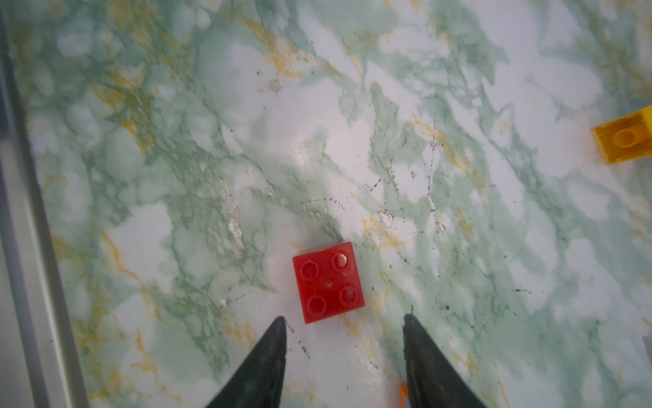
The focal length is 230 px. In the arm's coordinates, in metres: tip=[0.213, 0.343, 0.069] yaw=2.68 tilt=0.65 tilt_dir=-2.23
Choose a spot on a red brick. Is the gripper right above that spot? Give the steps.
Red brick: at (328, 280)
Spot straight below the gripper: (341, 313)
Error right in the picture ≈ -0.007 m
Error up in the picture ≈ 0.016 m
Picture right, in the arm's axes = (cos(yaw), sin(yaw)) = (cos(2.68), sin(2.68)) = (-0.895, 0.445)
Picture up, in the arm's axes = (-sin(yaw), cos(yaw)) = (-0.445, -0.895)
Move = error right × picture right + error up × picture up = -0.007 × (-0.895, 0.445) + 0.016 × (-0.445, -0.895) = (-0.001, -0.017) m
New position = tip + move = (0.213, 0.343) + (-0.001, -0.017) = (0.212, 0.326) m
Distance to move = √((-0.001)² + (-0.017)²) = 0.017 m
Lined up (within 0.02 m)? 0.017 < 0.02, so yes
